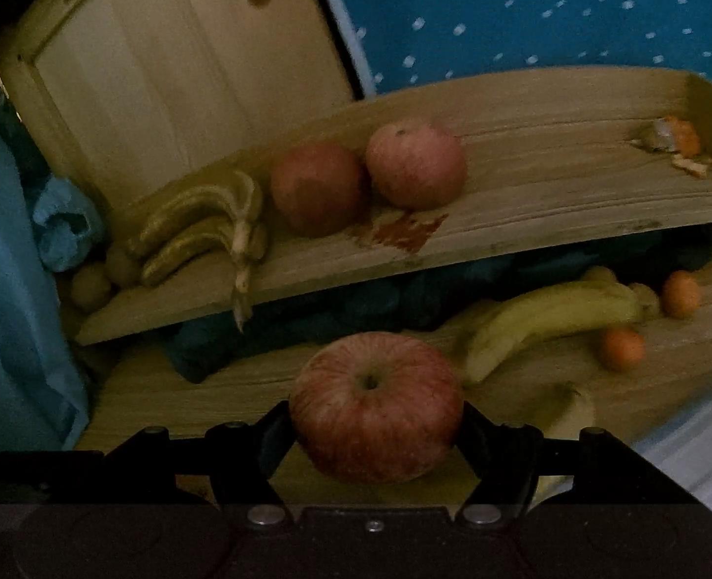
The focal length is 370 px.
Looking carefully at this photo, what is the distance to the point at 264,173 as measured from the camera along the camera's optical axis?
10.69 inches

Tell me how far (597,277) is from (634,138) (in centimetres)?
13.9

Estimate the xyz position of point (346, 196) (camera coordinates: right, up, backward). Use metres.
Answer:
(-0.007, 0.061, -0.238)

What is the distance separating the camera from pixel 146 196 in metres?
0.311

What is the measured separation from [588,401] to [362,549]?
0.165 metres

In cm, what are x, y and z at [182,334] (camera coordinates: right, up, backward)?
(-14.6, -3.5, -28.2)

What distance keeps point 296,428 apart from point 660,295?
0.245 meters

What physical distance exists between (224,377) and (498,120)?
303mm

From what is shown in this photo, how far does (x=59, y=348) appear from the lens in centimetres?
29.8

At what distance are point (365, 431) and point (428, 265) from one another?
136mm

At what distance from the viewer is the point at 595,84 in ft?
0.680

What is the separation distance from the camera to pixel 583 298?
196 mm

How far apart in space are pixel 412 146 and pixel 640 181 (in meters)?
0.164

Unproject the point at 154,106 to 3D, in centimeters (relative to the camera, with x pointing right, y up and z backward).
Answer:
(-18.6, 17.1, -27.2)

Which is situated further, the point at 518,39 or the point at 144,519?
the point at 518,39

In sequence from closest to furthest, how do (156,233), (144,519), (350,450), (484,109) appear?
1. (144,519)
2. (350,450)
3. (484,109)
4. (156,233)

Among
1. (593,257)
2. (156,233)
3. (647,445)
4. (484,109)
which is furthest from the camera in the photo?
(156,233)

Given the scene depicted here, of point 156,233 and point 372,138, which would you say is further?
point 156,233

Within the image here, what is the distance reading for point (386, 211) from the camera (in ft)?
0.840

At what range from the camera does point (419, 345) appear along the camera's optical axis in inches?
4.93

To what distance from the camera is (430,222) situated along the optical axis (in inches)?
9.15

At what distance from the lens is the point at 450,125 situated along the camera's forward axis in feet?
0.830

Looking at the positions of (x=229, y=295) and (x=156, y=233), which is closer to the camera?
(x=229, y=295)
